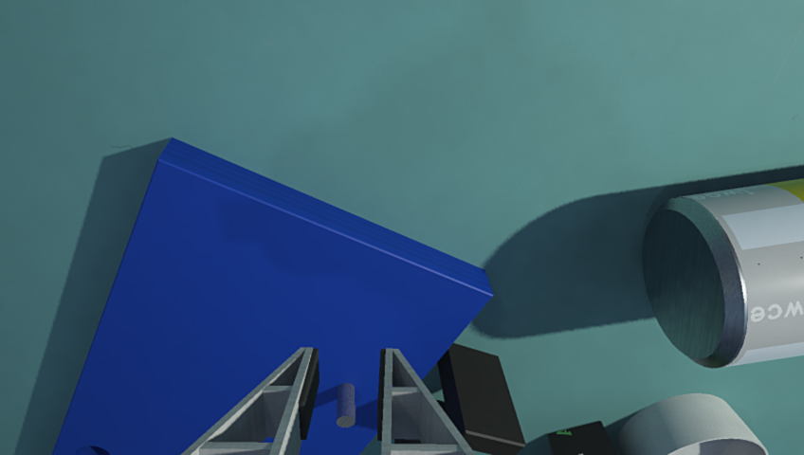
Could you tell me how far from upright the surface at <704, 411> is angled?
~6°

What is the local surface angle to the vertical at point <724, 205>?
~3°

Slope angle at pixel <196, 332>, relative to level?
~0°

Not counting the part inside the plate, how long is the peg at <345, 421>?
~1.8 centimeters

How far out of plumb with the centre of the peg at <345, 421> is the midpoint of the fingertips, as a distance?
~10.5 centimeters

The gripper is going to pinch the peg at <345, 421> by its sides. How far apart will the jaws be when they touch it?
~0.8 centimeters

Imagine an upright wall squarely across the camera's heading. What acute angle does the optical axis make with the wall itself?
~34°

